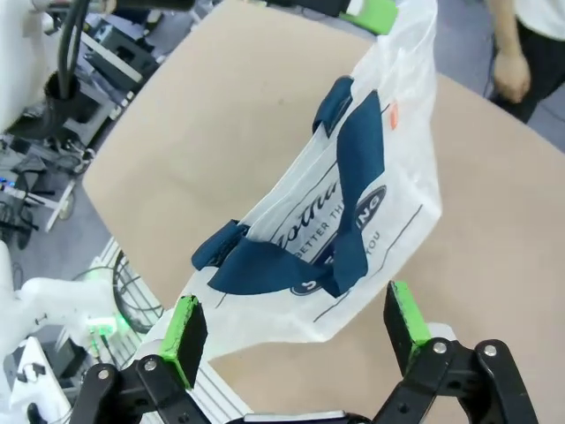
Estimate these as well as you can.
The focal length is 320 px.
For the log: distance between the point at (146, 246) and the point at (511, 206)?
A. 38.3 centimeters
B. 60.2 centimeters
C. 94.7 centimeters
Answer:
B
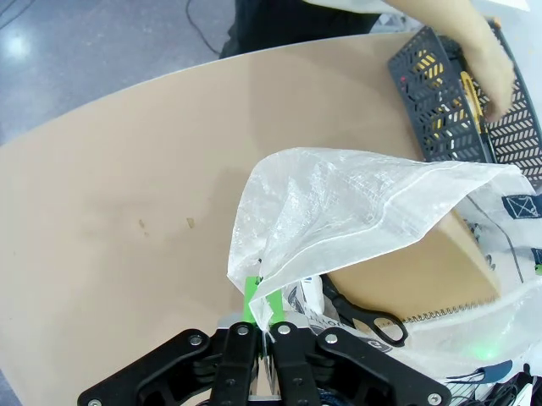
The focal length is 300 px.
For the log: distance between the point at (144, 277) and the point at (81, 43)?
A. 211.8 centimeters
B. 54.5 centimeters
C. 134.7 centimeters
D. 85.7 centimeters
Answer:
C
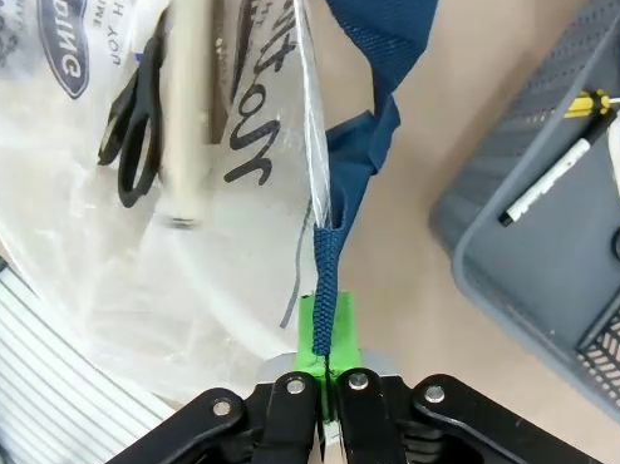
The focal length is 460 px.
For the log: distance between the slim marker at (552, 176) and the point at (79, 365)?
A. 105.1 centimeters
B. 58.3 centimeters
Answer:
B
